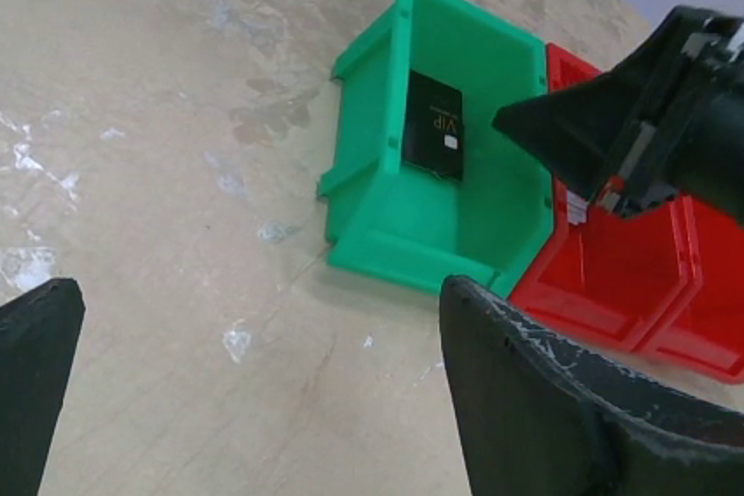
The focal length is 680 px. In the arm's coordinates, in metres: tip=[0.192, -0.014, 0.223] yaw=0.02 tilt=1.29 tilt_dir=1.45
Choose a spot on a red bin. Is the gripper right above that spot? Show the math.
Red bin: at (638, 281)
Spot straight below the gripper: (74, 399)
Gap right in the picture ~ 0.356 m
Gap up in the picture ~ 0.091 m
Picture right, in the arm's axes = (cos(yaw), sin(yaw)) = (cos(0.02), sin(0.02)) = (1.000, 0.020)
Picture up, in the arm's axes = (-sin(yaw), cos(yaw)) = (-0.020, 1.000)
Move = gap right * picture right + gap up * picture up = 0.356 * (1.000, 0.020) + 0.091 * (-0.020, 1.000) = (0.354, 0.098) m
New position = tip + move = (0.192, -0.014) + (0.354, 0.098) = (0.546, 0.084) m
Length of the move = sqrt(0.354**2 + 0.098**2) = 0.367 m
Lined up (within 0.02 m)? 0.367 >= 0.02, so no
